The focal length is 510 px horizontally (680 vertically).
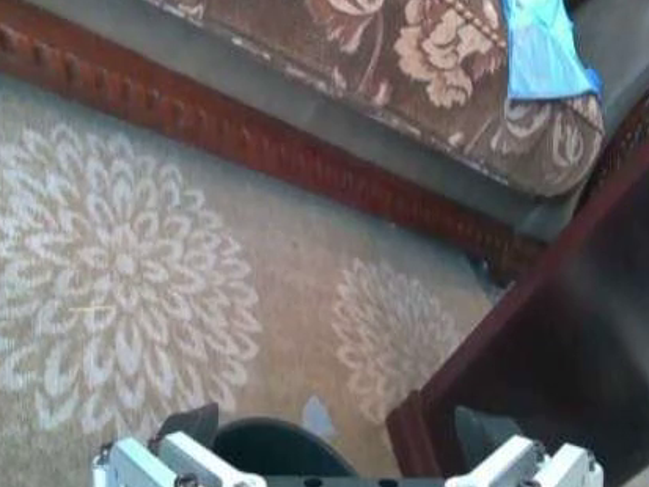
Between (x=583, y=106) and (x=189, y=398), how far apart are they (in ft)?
2.880

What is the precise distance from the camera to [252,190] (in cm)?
101.9

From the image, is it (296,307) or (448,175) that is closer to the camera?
(296,307)

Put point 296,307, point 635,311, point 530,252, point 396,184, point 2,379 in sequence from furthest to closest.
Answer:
point 530,252 > point 396,184 > point 296,307 > point 635,311 > point 2,379

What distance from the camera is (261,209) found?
3.309 ft

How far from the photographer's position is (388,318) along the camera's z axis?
1.069 meters

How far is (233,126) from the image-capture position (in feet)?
2.788

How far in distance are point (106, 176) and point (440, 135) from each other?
56.5 centimetres

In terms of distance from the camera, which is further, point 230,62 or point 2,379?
point 230,62

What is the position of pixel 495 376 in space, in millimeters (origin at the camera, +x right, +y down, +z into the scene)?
(266, 155, 798)

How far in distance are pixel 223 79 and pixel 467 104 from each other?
417 mm

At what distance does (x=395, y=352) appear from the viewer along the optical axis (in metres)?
1.021

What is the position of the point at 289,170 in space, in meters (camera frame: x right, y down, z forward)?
(-0.063, -0.100, 0.940)

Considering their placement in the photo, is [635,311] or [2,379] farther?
[635,311]

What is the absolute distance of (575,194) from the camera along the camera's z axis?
1.253 meters

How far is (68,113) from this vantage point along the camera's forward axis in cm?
83.0

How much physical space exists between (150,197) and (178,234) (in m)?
0.069

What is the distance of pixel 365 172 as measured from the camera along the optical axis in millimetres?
1021

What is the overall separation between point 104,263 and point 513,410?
0.644 metres

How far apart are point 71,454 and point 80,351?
106 mm

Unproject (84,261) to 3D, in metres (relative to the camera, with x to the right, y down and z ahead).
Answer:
(-0.334, 0.019, 0.702)

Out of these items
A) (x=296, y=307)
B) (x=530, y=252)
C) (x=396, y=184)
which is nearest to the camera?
(x=296, y=307)

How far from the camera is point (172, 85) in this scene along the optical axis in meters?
0.780
